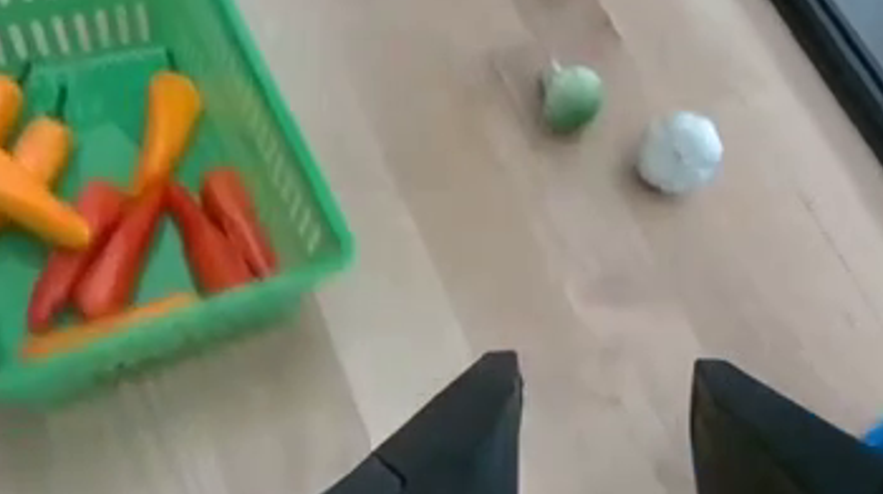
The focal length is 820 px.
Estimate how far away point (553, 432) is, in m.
0.299
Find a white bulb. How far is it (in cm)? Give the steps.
Location: (679, 155)
Endpoints: (668, 193), (694, 115)
Span in pixels = sqrt((694 - 668)^2 + (193 - 115)^2) = 82 px
Physical span: about 3.6 cm
Distance from the camera = focal length * physical span / span in pixels = 820 * 3.6 / 82 = 36.0 cm
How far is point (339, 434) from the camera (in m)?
0.274
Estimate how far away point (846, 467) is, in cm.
7.4
